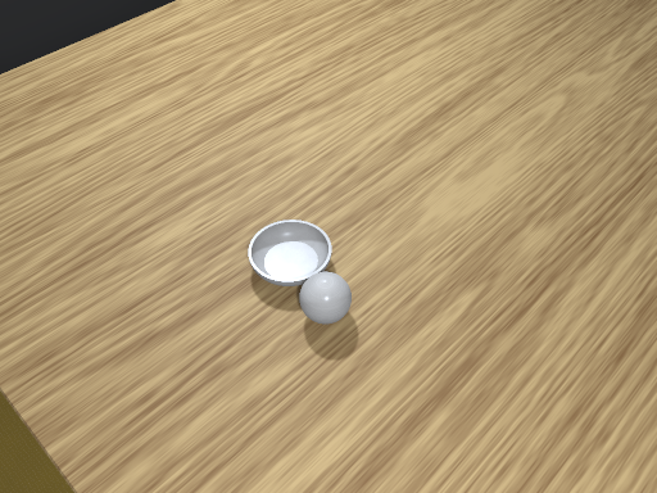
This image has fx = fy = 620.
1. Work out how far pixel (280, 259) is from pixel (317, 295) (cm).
11.1
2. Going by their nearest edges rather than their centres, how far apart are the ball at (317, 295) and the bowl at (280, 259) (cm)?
0.7
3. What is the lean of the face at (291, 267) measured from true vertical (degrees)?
90
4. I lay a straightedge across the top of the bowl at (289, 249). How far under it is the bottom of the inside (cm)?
2.1
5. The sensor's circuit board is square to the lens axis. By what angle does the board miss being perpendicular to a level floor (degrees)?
48
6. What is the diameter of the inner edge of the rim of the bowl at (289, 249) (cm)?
9.1
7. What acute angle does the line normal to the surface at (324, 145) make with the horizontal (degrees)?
90
